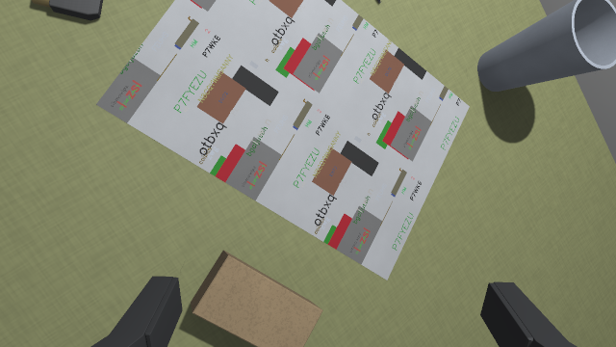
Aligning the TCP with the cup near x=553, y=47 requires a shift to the right.
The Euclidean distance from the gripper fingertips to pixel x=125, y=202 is 0.24 m.
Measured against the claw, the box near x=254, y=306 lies left.
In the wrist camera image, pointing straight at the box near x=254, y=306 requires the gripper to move down.
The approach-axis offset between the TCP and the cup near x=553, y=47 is 0.26 m.
